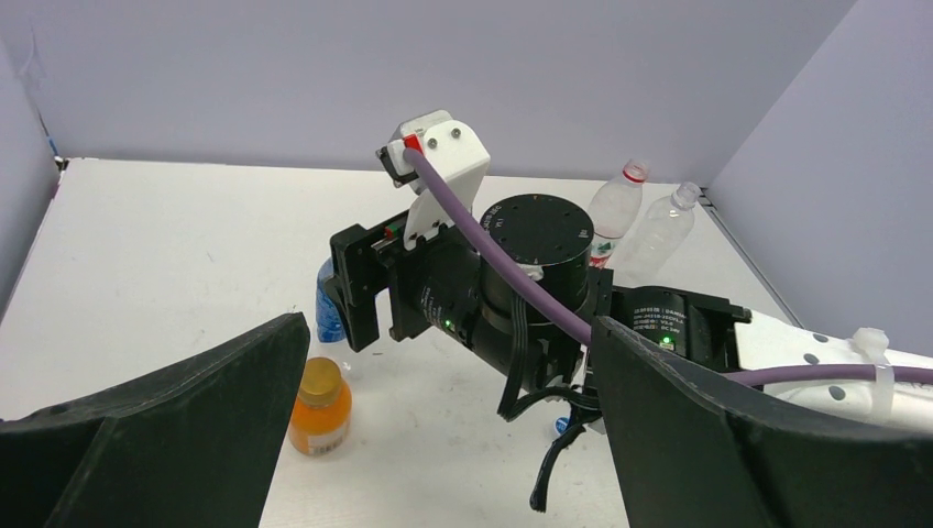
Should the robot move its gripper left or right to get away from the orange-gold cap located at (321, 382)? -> right
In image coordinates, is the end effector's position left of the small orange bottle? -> No
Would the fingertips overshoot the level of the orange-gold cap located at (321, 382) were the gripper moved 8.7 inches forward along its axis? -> Yes
